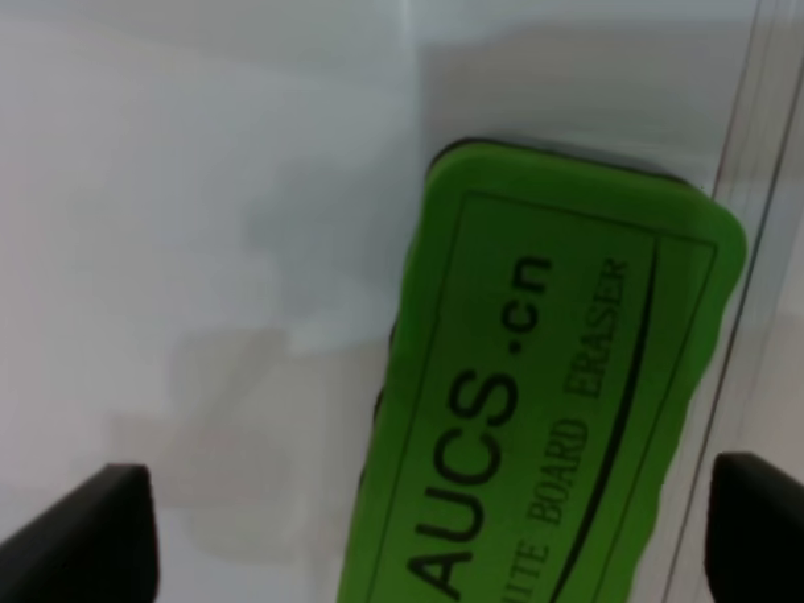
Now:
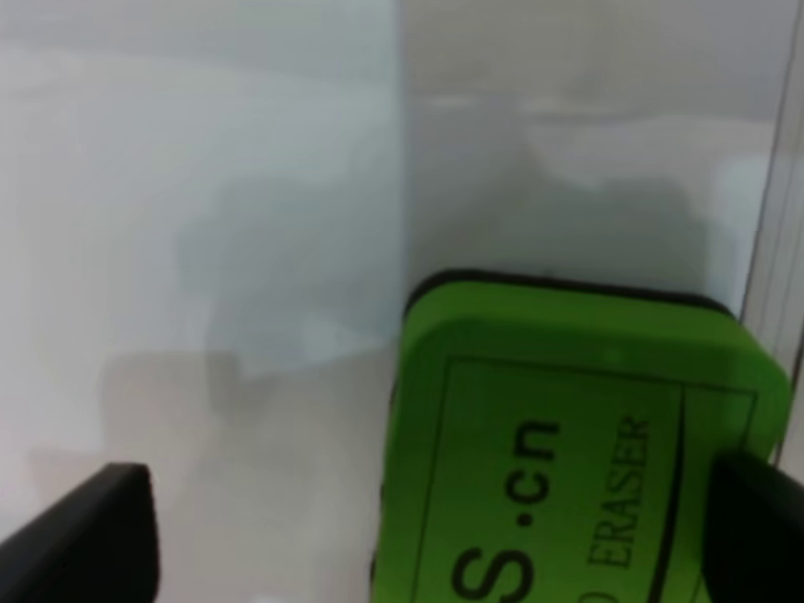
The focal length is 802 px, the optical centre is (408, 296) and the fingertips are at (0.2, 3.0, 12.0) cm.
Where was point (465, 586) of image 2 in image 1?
[459, 405]
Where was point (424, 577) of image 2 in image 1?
[425, 393]
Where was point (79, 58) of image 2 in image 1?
out of view
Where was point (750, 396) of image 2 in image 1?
[711, 248]
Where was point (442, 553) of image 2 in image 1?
[444, 371]
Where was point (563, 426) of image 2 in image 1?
[554, 263]
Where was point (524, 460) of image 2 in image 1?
[519, 291]
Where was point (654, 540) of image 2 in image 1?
[622, 374]
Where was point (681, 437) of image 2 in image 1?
[652, 281]
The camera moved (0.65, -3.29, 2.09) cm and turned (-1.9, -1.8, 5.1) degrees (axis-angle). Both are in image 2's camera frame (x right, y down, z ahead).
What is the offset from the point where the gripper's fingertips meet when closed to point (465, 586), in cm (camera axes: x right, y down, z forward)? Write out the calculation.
Same point in image 1: (459, 405)
Lens distortion: small
Corrected for the turn = (459, 405) rotated by (1.9, 1.8, -5.1) degrees = (492, 372)
Shift in y = 372 - 586 = -214 px
Pixels from centre = 372 - 296 = 76 px
Depth = (focal length · move down - pixels from centre · move ahead) / shift = (802 · (-3.29) - 76 · 2.09) / (-214) = (-2638.58 - 158.84) / (-214) = -2797.42 / (-214) = 13.1 cm
Right of the camera = (x - centre x) · depth / focal length = (465 - 408) · 13.1 / 802 = 0.9 cm
Down from the camera = (y - centre y) · depth / focal length = (586 - 296) · 13.1 / 802 = 4.7 cm
From the fingertips = (right, down, depth) - fingertips = (0.9, 4.7, 13.1) - (0.2, 3.0, 12.0) = (0.7, 1.7, 1.1) cm
Between the fingers? no
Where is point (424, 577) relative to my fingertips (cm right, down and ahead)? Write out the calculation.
Same point in image 1: (425, 393)
Lens distortion: small
Corrected for the turn = (425, 393) rotated by (1.9, 1.8, -5.1) degrees = (457, 363)
Shift in y = 363 - 577 = -214 px
Pixels from centre = 363 - 296 = 67 px
Depth = (focal length · move down - pixels from centre · move ahead) / shift = (802 · (-3.29) - 67 · 2.09) / (-214) = (-2638.58 - 140.03) / (-214) = -2778.61 / (-214) = 13.0 cm
Right of the camera = (x - centre x) · depth / focal length = (424 - 408) · 13.0 / 802 = 0.3 cm
Down from the camera = (y - centre y) · depth / focal length = (577 - 296) · 13.0 / 802 = 4.6 cm
From the fingertips = (right, down, depth) - fingertips = (0.3, 4.6, 13.0) - (0.2, 3.0, 12.0) = (0.1, 1.6, 1.0) cm
Between the fingers? maybe
